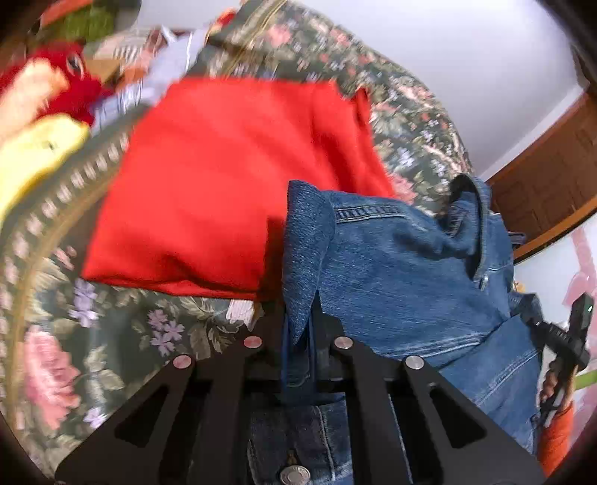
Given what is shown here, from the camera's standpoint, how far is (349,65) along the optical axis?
1.091ft

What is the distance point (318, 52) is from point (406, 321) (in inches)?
15.87

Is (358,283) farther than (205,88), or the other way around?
(205,88)

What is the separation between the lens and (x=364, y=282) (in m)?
0.14

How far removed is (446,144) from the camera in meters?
0.38

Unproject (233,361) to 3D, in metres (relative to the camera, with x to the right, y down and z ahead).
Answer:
(-0.022, 0.040, 0.067)

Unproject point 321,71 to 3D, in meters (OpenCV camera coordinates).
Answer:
(0.036, -0.274, 0.296)

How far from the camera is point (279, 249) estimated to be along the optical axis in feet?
0.49

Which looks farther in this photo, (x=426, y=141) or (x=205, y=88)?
(x=426, y=141)

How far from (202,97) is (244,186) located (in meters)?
0.12

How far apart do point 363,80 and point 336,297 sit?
418 mm

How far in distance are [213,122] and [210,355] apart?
18.0cm

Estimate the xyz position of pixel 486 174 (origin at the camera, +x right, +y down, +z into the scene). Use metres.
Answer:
(1.852, -0.654, 1.636)

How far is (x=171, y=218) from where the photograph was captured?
117 mm

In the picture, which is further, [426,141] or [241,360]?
[426,141]

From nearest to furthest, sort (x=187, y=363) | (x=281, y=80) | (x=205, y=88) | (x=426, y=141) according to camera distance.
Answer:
(x=187, y=363)
(x=205, y=88)
(x=281, y=80)
(x=426, y=141)

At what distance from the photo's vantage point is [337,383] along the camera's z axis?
63 mm

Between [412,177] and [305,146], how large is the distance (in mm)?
157

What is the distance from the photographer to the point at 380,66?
0.42 m

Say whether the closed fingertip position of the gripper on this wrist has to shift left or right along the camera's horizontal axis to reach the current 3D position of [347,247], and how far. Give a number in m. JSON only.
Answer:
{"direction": "right", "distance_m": 0.032}

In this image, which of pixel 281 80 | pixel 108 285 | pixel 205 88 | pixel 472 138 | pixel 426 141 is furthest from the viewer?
pixel 472 138

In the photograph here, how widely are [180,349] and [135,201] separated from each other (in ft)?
0.31

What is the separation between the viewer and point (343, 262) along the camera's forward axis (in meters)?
0.15

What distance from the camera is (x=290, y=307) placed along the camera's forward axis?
0.329 ft

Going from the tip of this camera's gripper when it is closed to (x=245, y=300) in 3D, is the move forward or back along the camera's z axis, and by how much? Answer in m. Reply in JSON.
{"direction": "forward", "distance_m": 0.026}

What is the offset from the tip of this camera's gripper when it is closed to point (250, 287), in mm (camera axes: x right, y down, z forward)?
(-32, -3, 17)

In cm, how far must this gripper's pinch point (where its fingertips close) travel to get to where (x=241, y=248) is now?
4.6
